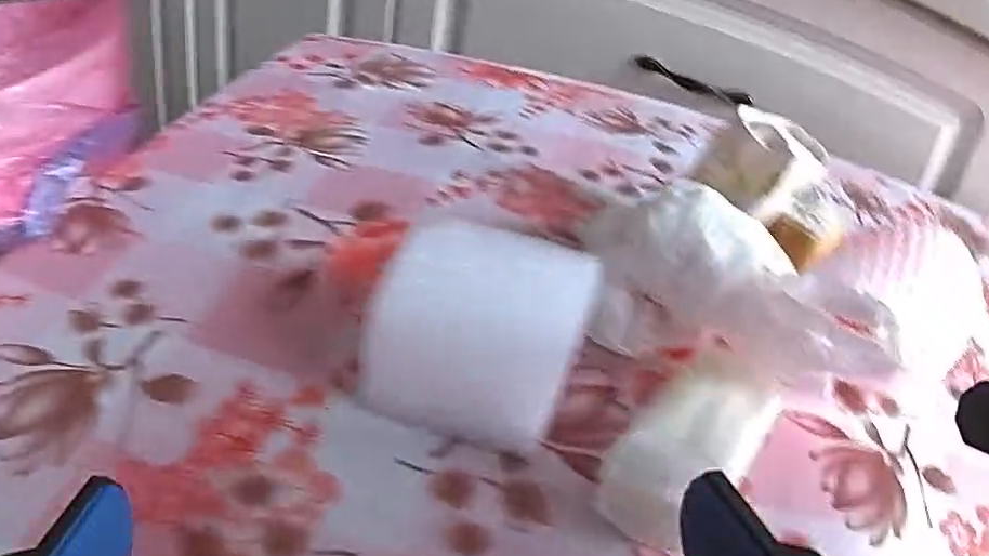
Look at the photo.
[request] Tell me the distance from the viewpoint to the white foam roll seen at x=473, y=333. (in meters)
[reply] 0.21m
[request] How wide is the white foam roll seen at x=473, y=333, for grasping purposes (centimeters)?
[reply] 7cm
